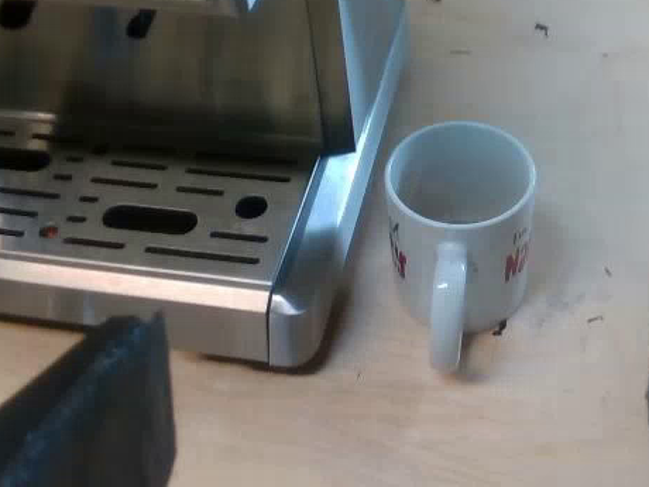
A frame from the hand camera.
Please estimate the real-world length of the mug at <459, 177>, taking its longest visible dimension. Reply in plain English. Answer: close to 12.1cm
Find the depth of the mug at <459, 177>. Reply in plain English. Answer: Maybe 50.7cm.
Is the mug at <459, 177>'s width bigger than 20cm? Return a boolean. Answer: false
